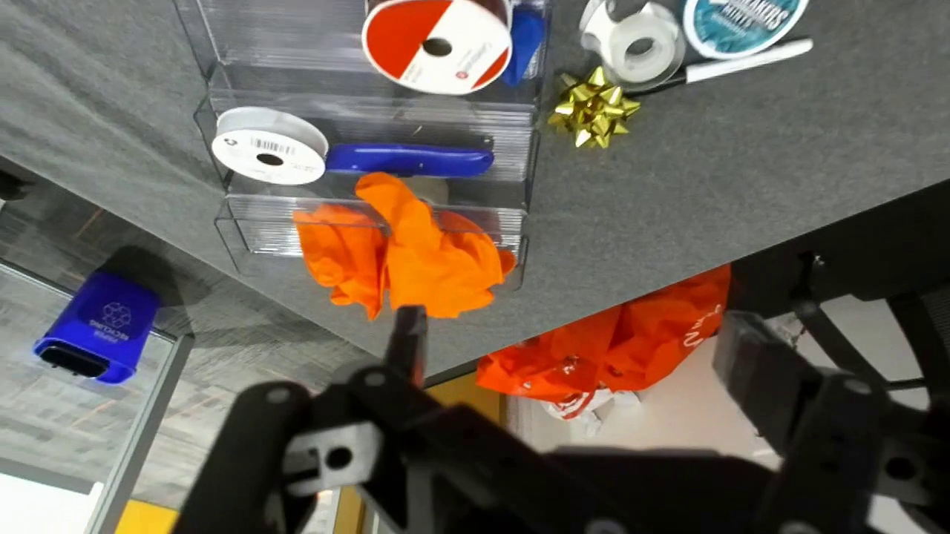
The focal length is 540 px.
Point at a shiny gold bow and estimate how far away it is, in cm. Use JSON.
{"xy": [591, 112], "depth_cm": 42.4}
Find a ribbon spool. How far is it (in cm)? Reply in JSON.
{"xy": [436, 41], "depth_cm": 36.3}
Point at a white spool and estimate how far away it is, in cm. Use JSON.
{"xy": [269, 145], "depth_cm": 39.9}
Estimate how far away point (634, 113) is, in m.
0.455
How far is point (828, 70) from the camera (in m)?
0.419
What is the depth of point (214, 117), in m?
0.400
